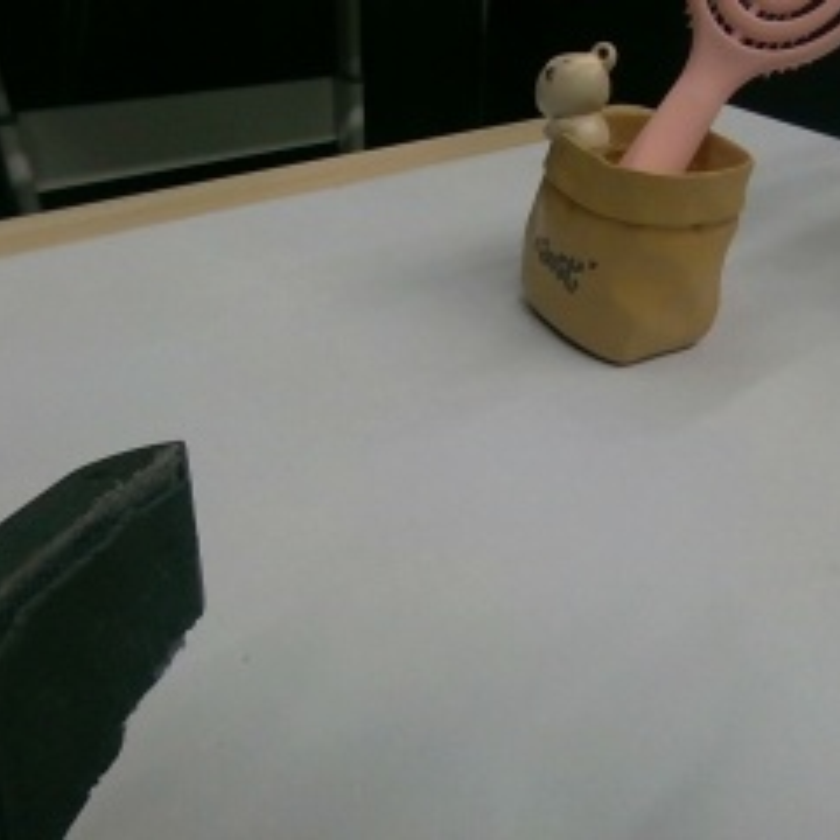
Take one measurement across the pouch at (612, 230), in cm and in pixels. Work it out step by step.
Actual size: about 7.7 cm
Endpoints: (530, 210), (723, 259)
Apparent size = sqrt((723 - 530)^2 + (259 - 210)^2) = 199 px
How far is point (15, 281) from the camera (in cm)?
31.5
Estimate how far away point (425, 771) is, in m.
0.16
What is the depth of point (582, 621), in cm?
20.0
